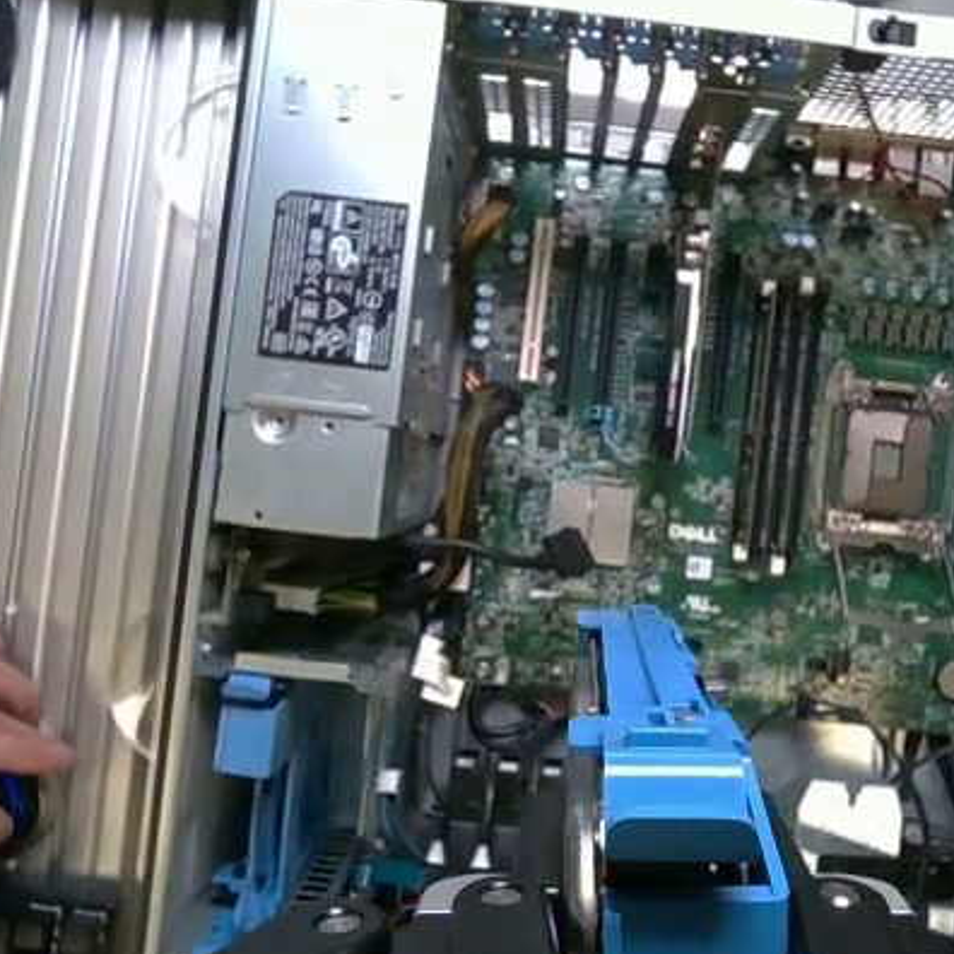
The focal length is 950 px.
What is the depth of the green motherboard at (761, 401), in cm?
51.5
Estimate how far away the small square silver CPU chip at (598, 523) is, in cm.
50.4
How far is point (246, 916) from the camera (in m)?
0.377
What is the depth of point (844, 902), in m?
0.098
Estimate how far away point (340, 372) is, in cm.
36.0
